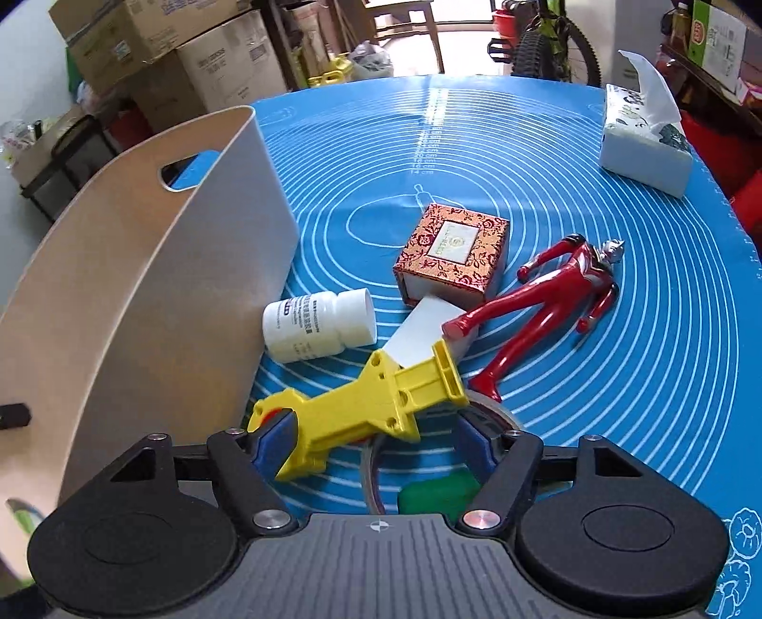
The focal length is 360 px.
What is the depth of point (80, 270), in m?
0.220
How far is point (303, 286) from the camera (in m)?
0.246
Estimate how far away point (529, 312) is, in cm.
20.1
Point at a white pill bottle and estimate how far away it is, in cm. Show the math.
Position in the image: (319, 324)
Edges: (314, 294), (324, 357)
Size in the image = √((324 − 314)² + (357 − 294)²) = 64 px
True size ≈ 3.5 cm
Distance from the camera = focal length × true size / size in the image = 360 × 3.5 / 64 = 19.7 cm
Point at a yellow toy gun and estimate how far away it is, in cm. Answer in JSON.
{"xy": [372, 400], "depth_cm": 14.9}
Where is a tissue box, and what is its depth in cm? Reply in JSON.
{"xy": [643, 148], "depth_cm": 21.0}
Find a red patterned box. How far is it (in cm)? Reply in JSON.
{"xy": [453, 253], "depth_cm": 18.8}
